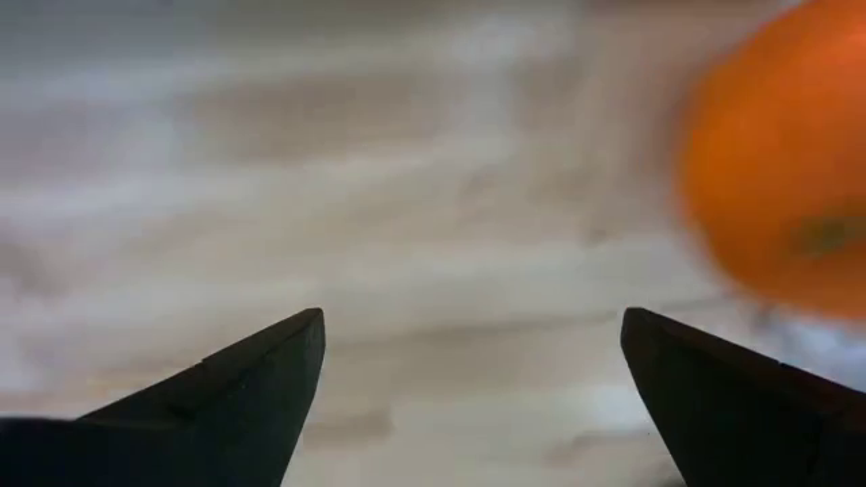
Input: alignment move for the small round orange fruit?
Output: right: 3.8 inches, then up: 1.5 inches
Input: Quick check: fingertips to the small round orange fruit, along the approach axis, how far?
Output: roughly 1.7 inches
